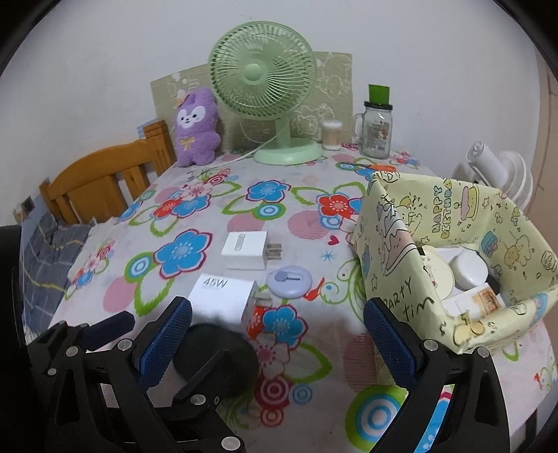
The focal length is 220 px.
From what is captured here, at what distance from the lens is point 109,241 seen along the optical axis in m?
0.305

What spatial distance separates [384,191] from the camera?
0.144 m

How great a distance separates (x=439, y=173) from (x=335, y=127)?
0.462 meters

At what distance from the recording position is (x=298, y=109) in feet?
1.736

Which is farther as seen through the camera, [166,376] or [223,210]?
[223,210]

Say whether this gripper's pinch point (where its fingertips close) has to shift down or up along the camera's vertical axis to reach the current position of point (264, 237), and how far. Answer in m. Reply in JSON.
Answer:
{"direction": "up", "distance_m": 0.038}

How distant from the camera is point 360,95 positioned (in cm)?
47.9

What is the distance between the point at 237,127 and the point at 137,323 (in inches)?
22.32

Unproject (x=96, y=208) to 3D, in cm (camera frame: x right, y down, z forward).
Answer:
(-81.0, -13.6, 70.0)

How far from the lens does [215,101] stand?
483 mm

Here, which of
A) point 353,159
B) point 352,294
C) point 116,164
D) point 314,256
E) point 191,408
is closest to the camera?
point 191,408

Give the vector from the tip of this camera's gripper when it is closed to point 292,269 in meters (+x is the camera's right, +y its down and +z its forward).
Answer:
(0.014, -0.006, 0.086)

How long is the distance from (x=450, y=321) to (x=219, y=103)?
664 mm

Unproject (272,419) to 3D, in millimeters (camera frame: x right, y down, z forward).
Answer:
(-3, 131, 115)

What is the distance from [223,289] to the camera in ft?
0.596

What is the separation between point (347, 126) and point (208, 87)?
42.1cm

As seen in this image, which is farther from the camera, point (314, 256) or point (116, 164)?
point (116, 164)

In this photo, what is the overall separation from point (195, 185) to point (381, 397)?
46.3cm

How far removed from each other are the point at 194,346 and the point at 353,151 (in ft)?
1.813

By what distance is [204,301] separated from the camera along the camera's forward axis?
6.81 inches

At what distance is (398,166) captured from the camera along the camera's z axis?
0.425m

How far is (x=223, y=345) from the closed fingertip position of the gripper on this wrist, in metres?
0.065

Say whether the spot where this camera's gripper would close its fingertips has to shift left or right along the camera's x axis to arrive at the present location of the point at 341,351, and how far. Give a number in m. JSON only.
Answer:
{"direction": "right", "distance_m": 0.052}

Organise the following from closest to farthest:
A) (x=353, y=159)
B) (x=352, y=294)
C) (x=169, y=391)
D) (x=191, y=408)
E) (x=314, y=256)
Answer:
(x=191, y=408)
(x=169, y=391)
(x=352, y=294)
(x=314, y=256)
(x=353, y=159)

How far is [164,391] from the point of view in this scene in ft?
0.426

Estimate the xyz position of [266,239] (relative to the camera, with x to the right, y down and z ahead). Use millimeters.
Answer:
(-12, 1, 237)

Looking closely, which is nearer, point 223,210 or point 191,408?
point 191,408
